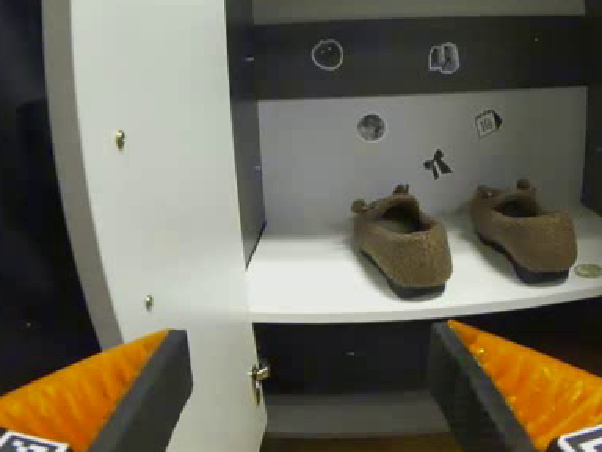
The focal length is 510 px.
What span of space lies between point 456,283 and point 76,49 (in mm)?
463

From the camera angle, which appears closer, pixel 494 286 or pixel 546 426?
pixel 546 426

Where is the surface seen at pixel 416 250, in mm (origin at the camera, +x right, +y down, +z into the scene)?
(113, 31, 492)

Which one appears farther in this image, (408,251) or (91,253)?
(408,251)

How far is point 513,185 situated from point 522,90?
16.1cm

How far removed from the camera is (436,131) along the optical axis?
2.198 feet

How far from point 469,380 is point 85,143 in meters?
0.17

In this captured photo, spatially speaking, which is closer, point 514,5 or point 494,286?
point 494,286

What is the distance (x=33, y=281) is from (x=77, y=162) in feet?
3.06

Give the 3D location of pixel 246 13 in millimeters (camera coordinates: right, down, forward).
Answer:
(-70, -299, 572)

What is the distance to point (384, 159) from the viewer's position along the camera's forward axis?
0.69 m

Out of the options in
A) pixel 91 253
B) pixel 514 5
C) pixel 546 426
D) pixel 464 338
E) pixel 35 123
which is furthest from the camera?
pixel 35 123

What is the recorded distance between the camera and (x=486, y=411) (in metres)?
0.10

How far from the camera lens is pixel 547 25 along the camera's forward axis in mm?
597

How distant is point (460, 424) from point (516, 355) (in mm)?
26

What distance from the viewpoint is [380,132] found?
67.5cm

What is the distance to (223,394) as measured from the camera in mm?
403

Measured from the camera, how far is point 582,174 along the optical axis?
67.8 cm

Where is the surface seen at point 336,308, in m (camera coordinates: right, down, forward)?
(0.035, 0.096, 0.501)

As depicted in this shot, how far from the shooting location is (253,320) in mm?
506

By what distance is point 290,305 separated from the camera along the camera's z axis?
1.677ft

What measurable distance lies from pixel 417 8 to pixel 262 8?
21.3cm

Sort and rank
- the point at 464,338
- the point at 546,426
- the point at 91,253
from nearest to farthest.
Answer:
1. the point at 546,426
2. the point at 464,338
3. the point at 91,253
